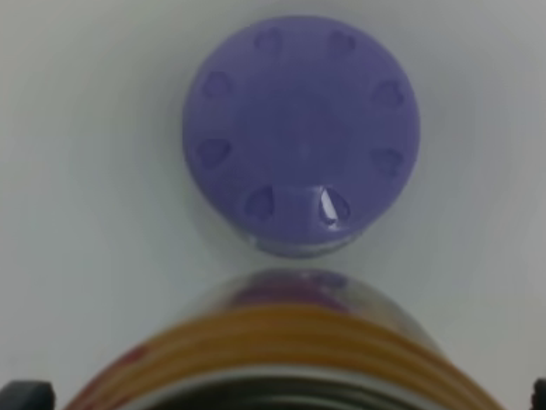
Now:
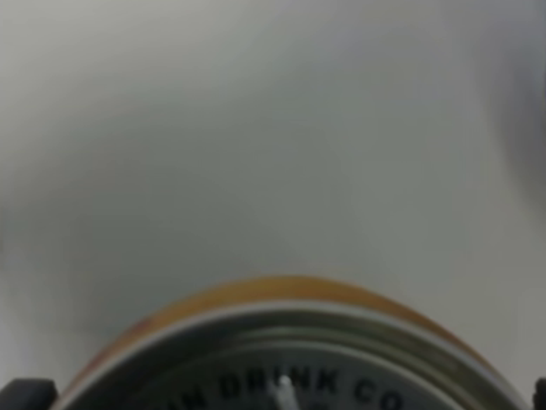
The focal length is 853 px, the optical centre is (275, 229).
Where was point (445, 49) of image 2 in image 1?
[156, 172]
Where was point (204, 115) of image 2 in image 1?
[24, 232]
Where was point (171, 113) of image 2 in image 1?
[5, 233]
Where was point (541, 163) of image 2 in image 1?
[218, 225]
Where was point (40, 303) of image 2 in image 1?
out of view
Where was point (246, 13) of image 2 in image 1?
[41, 171]
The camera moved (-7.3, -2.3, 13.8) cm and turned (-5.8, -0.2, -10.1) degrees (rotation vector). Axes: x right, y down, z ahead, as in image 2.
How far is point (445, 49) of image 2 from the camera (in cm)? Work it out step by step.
In image 1: (156, 172)
Lens distortion: small
Without the rotation = (156, 172) rotated by (5.8, 0.2, 10.1) degrees = (177, 65)
Disparity in x = 177 - 445 = -268 px
Pixels from centre = 177 - 275 = -98 px
Depth = (focal length * move right - pixels from centre * move ahead) / disparity = (853 * (-7.3) - (-98) * 13.8) / (-268) = (-6226.9 - (-1352.4)) / (-268) = -4874.5 / (-268) = 18.2 cm
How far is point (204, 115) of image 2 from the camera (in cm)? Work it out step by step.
In image 1: (24, 232)
Lens distortion: small
Without the rotation = (24, 232) rotated by (5.8, 0.2, 10.1) degrees = (36, 102)
Disparity in x = 36 - 204 = -168 px
Pixels from centre = 36 - 275 = -239 px
Depth = (focal length * move right - pixels from centre * move ahead) / disparity = (853 * (-7.3) - (-239) * 13.8) / (-168) = (-6226.9 - (-3298.2)) / (-168) = -2928.7 / (-168) = 17.4 cm
